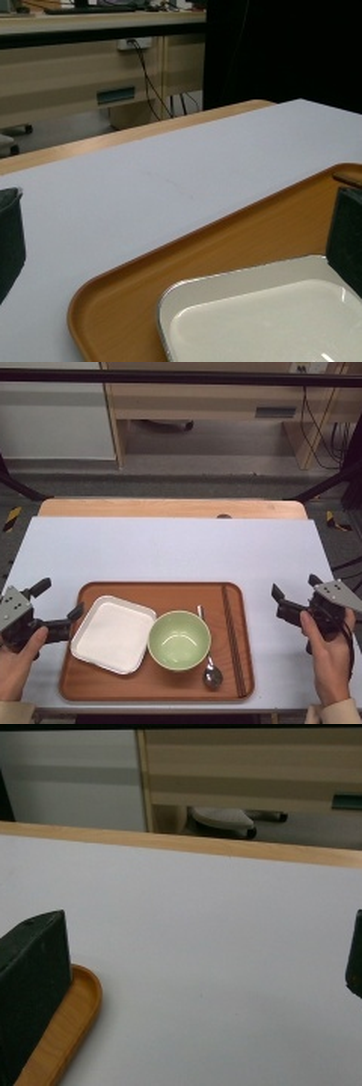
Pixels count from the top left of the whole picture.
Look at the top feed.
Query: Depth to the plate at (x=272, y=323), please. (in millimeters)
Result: 220 millimeters
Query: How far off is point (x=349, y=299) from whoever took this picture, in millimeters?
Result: 243 millimeters
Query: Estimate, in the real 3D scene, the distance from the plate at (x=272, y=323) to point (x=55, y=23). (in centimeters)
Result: 127.8 centimeters
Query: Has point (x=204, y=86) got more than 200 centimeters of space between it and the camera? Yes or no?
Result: No
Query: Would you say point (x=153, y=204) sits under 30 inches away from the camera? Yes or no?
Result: Yes
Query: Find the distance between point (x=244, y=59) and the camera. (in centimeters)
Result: 142.3 centimeters
